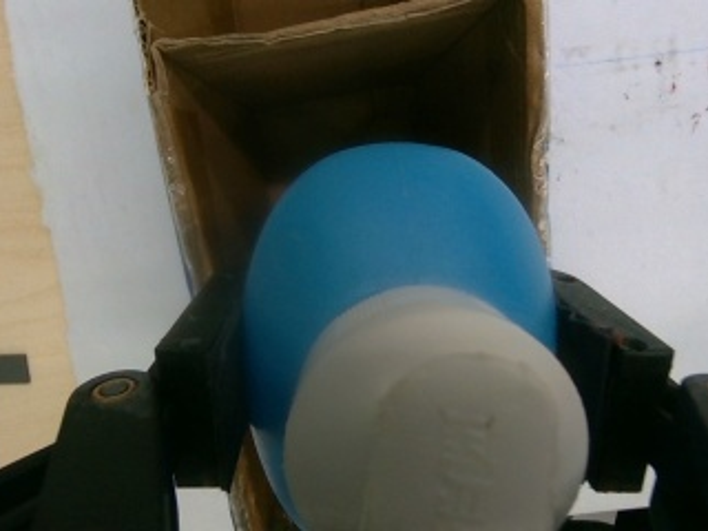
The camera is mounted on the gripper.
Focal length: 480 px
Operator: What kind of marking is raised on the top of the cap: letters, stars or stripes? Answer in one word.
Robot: Letters
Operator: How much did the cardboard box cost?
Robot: The photo can't show what the cardboard box cost, so I can't tell.
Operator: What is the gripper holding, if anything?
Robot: It is holding a blue bottle with a pale cap.
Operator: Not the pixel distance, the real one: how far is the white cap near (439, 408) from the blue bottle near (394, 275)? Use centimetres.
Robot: 2.5
